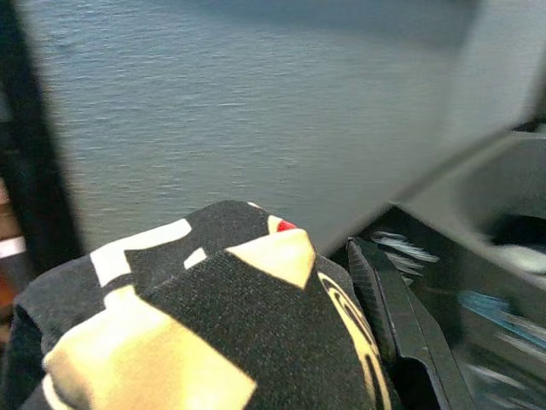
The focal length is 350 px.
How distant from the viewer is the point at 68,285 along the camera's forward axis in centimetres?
7.6

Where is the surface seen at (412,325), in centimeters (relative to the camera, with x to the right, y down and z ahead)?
(3.1, 2.7, 7.6)

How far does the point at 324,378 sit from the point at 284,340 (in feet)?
0.034

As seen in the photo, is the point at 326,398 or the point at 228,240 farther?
the point at 228,240

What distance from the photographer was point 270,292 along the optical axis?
6.7cm

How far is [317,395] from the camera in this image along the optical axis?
0.062 metres

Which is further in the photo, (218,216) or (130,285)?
(218,216)

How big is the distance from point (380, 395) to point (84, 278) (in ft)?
0.217

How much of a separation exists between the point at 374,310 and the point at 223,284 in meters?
0.040

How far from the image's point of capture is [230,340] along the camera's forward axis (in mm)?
61

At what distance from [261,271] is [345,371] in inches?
0.98

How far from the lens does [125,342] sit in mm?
59

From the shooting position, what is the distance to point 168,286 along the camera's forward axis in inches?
2.49

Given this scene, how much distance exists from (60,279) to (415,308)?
81 millimetres

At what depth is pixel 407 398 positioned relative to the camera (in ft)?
0.239

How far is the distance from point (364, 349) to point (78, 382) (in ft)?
0.177

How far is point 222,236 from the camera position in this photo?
8.6 cm

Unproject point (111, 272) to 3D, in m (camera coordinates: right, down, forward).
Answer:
(-0.035, 0.015, 0.075)

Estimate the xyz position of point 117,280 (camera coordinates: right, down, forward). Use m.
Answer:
(-0.032, 0.016, 0.072)

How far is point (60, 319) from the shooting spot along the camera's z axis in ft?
0.227

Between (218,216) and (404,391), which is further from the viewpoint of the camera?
(218,216)
